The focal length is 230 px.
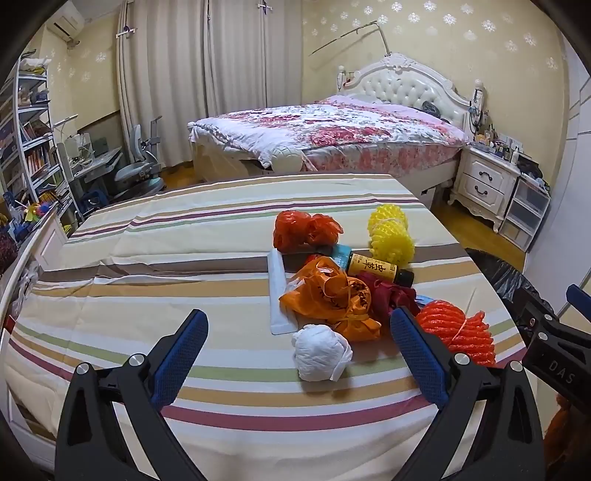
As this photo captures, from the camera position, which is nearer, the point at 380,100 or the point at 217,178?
the point at 217,178

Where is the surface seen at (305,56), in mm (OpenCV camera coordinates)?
(97, -2819, 2442)

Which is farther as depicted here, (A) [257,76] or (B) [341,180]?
(A) [257,76]

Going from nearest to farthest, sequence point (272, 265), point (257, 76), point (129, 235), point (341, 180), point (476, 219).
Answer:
1. point (272, 265)
2. point (129, 235)
3. point (341, 180)
4. point (476, 219)
5. point (257, 76)

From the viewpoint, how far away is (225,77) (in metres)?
2.087

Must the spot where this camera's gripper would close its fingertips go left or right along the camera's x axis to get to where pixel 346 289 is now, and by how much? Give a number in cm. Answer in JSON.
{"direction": "right", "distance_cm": 3.7}

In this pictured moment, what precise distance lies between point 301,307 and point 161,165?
2.935 metres

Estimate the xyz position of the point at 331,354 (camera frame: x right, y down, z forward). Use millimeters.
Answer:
(22, 72, 141)

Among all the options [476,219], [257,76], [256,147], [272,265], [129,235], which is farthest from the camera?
[257,76]

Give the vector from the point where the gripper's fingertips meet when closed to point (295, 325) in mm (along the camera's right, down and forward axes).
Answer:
(-2, 33, 61)

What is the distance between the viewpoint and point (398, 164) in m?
0.971

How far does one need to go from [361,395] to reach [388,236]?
0.155 m

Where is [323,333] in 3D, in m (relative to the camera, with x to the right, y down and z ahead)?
(0.017, 0.059, 0.149)

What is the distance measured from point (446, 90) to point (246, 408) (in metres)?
2.488

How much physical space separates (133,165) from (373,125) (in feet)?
7.091

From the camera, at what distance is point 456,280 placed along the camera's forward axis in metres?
0.217

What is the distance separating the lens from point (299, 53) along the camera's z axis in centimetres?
235.8

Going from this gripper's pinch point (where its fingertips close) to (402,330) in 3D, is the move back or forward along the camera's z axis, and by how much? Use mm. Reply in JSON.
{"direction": "back", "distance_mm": 35}

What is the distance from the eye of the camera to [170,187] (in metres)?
2.103

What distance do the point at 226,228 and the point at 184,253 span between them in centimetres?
7.2

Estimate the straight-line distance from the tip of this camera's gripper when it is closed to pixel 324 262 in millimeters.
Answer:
65

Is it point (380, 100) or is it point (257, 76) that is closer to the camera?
point (380, 100)

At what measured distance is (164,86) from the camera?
1751 millimetres

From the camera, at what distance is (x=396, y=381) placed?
144 mm

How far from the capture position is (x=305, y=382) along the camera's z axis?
0.151 meters

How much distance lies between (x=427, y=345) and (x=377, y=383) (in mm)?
96

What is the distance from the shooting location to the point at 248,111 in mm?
1669
